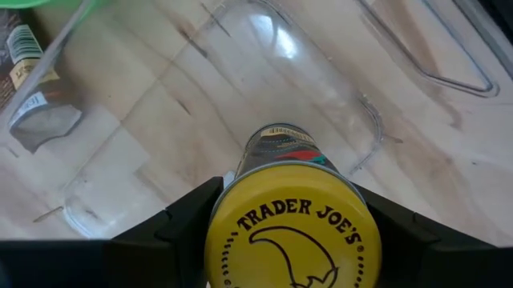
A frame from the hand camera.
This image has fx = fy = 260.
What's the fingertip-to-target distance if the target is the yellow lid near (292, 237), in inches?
1.7 inches.

